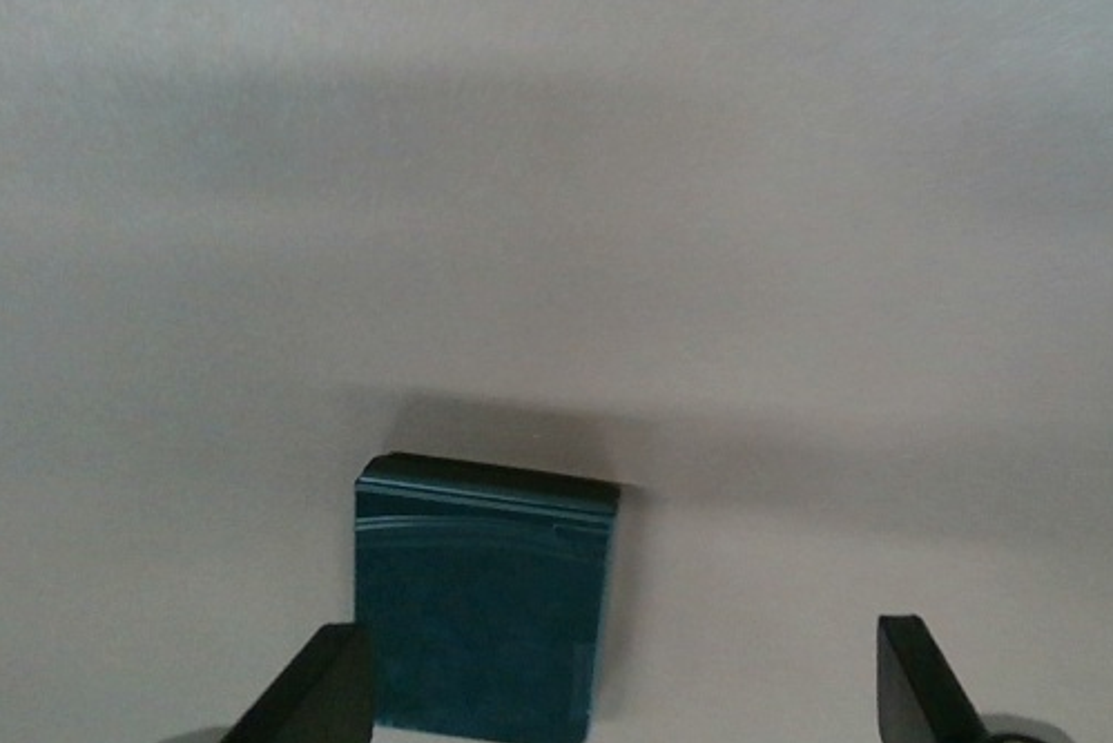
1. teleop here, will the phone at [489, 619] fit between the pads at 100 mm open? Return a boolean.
true
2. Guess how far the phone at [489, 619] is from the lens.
It's about 0.244 m away.
